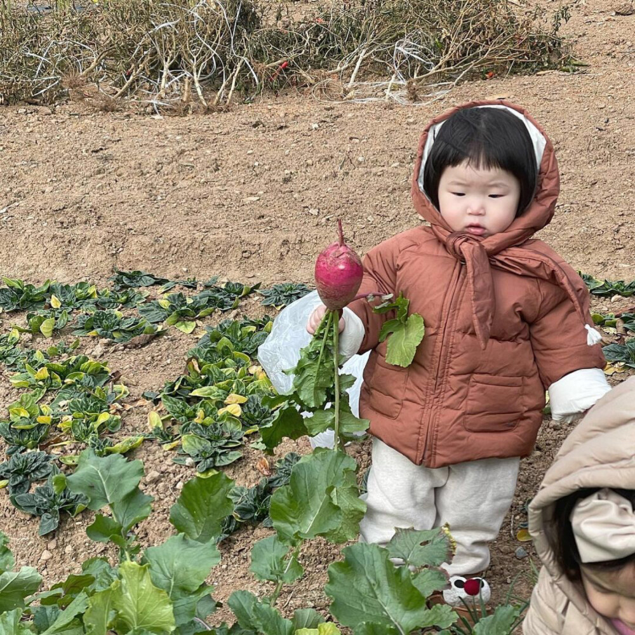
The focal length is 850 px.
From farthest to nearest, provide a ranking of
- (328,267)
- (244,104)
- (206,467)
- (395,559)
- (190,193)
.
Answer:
(244,104) → (190,193) → (206,467) → (395,559) → (328,267)

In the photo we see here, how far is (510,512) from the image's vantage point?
8.70 ft

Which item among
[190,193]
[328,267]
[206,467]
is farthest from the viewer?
[190,193]

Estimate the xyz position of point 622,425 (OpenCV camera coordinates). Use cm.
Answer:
(47, 17, 132)

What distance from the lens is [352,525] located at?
6.61 ft

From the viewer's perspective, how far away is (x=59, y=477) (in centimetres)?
205

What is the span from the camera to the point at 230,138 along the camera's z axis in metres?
5.43

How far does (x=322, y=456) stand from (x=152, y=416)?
1.32 meters

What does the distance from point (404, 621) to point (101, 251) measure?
10.0 feet

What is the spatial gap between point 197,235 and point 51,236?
768 millimetres

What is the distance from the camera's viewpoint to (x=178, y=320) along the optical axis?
12.3 ft

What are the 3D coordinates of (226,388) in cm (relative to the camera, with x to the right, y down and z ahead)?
(-35, 27, 324)

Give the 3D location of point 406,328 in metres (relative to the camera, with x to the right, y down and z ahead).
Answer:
(0.21, 0.03, 2.03)

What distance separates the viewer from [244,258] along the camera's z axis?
425 centimetres

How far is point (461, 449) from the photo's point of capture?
2.03m

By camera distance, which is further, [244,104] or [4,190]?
[244,104]

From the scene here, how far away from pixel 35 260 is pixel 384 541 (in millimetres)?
2808

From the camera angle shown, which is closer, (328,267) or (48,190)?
(328,267)

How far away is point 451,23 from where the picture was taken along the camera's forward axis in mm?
6504

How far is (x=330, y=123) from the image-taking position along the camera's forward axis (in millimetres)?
5574

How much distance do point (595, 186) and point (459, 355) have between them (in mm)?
3063

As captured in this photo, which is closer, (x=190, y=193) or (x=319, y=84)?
(x=190, y=193)

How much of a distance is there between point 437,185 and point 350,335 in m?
0.42
